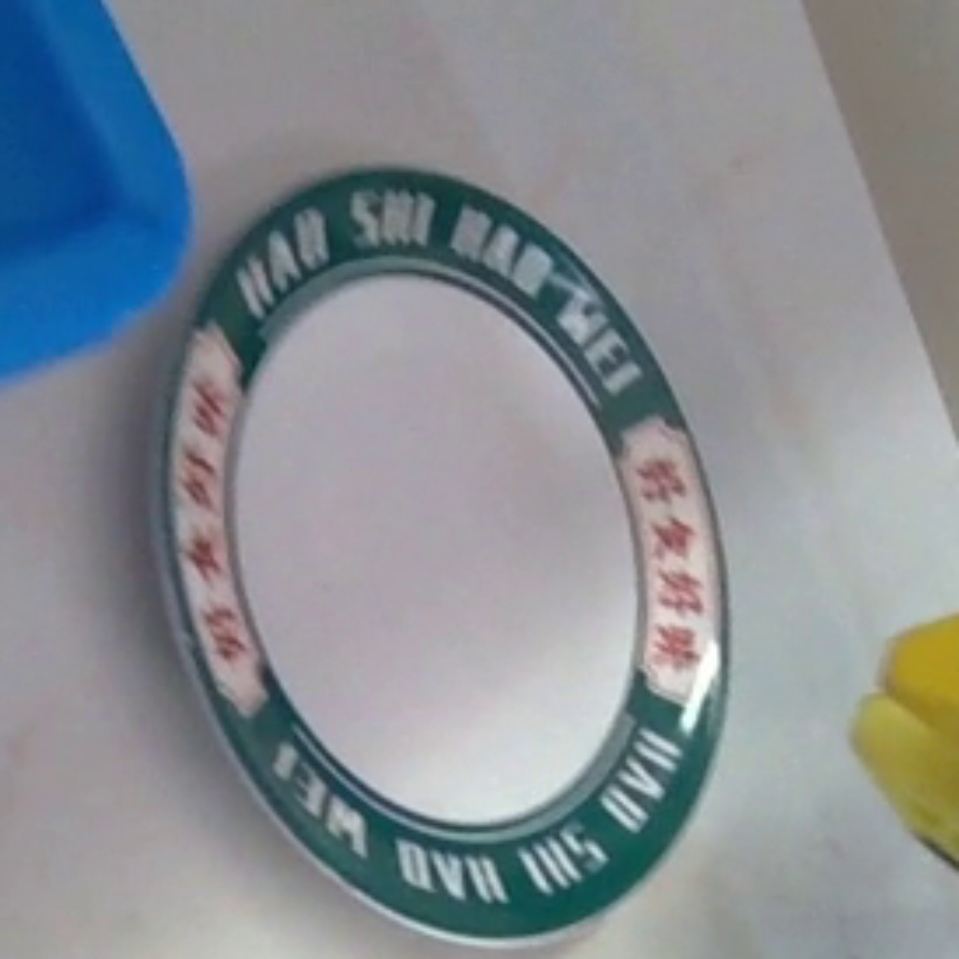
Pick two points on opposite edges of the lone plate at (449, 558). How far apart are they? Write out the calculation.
Real size: about 17.7 cm
Edge pixels: (302, 189), (583, 921)
Size in pixels = sqrt((583 - 302)^2 + (921 - 189)^2) = 784 px
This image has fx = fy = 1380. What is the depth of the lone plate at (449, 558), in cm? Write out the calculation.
Distance = focal length * real size / size in pixels = 1380 * 17.7 / 784 = 31.2 cm
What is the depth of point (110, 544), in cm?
26.9
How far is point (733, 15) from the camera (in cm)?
47.2
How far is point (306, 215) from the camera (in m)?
0.297
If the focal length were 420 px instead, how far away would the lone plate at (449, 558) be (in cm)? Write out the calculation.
Distance = focal length * real size / size in pixels = 420 * 17.7 / 784 = 9.5 cm
